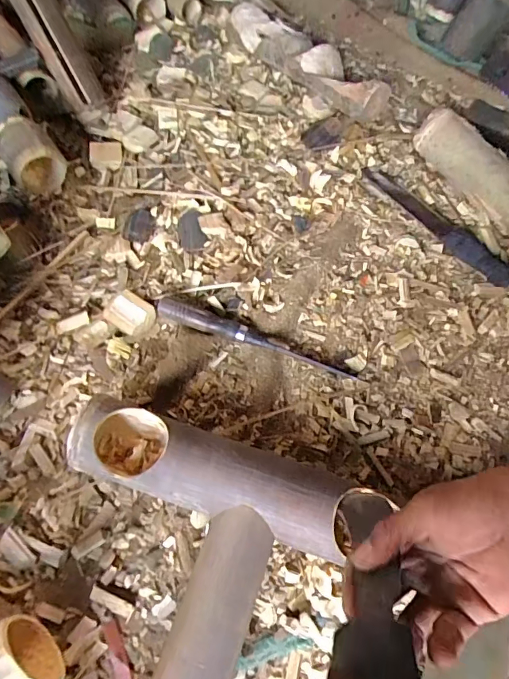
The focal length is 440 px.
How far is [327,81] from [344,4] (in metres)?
0.212

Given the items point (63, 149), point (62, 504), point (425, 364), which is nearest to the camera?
point (62, 504)

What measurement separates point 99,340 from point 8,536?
0.220 m

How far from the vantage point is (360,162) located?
636mm

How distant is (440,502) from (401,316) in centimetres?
28.7

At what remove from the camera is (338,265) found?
1.880 feet

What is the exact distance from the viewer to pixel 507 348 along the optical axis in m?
0.533

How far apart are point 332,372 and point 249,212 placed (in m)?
0.242

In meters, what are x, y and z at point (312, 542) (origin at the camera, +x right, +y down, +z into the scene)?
(0.050, 0.176, 0.383)

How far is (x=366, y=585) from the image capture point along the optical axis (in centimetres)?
30.9

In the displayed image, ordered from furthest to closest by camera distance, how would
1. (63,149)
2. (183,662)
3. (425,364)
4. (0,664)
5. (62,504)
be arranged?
(63,149) > (425,364) > (62,504) > (183,662) > (0,664)

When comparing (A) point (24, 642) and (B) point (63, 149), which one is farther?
(B) point (63, 149)

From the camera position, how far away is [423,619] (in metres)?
0.304

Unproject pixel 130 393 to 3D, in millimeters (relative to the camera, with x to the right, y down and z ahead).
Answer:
(-142, 62, 505)

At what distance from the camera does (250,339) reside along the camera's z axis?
512mm

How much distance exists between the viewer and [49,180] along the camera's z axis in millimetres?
604

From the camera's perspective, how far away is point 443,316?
0.549 meters

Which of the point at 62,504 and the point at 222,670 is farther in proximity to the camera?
the point at 62,504

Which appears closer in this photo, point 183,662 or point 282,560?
point 183,662

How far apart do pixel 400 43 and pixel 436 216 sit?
341 mm

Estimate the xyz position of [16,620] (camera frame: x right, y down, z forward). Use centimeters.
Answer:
(-17.8, 20.9, 32.9)

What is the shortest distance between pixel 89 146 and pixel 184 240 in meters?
0.217

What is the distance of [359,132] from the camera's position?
2.175 feet
